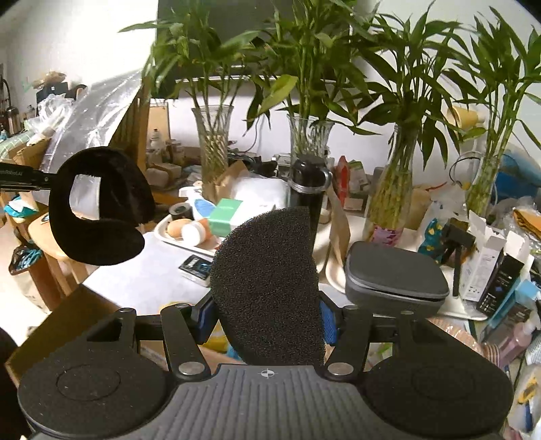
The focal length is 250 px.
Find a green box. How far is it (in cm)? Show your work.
Pixel: (224, 216)
Endpoints: (215, 235), (229, 198)
Size in pixels = √((229 − 215)² + (235 − 198)²) = 40 px
True size ≈ 9.5 cm
Distance = focal length × true size ÷ size in pixels = 250 × 9.5 ÷ 40 = 59.4 cm
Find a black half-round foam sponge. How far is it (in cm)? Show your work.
Pixel: (266, 284)
Endpoints: (212, 295), (318, 285)
Size in pixels = √((318 − 212)² + (295 − 285)²) = 106 px
True size ≈ 4.6 cm
Distance = focal length × true size ÷ size in pixels = 250 × 4.6 ÷ 106 = 10.8 cm
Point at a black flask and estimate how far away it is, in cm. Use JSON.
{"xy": [309, 189], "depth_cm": 42.4}
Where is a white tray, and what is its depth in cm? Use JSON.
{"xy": [168, 233], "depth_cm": 59.4}
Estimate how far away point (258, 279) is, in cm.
10.5
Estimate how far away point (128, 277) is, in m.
0.50
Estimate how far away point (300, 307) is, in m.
0.10
